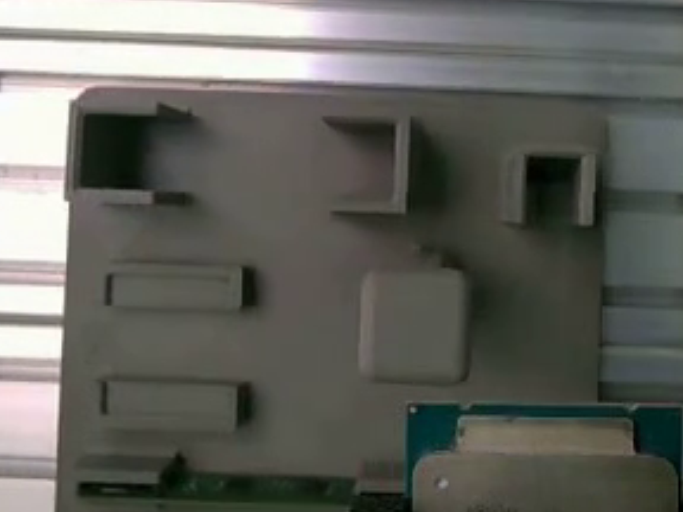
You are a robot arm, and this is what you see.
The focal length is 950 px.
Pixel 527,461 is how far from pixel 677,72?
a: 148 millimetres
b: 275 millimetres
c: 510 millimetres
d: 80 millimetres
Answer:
b
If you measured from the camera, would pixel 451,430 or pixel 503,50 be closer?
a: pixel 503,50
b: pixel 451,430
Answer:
b
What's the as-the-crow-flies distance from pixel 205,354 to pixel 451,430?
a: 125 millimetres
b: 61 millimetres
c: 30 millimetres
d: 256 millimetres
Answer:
d
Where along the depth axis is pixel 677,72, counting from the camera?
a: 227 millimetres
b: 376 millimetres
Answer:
b
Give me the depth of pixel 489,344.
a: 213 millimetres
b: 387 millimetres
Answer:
b
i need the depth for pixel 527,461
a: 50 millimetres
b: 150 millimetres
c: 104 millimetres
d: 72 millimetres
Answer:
b
